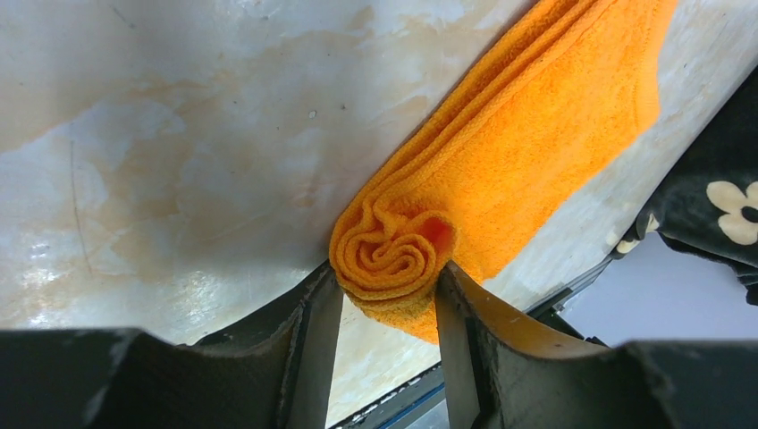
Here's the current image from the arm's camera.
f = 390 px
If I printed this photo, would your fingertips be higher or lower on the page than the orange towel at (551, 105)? Lower
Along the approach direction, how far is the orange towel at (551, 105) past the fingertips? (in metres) About 0.051 m
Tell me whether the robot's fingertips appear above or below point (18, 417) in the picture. Above
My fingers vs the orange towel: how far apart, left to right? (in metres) Right by 0.066 m
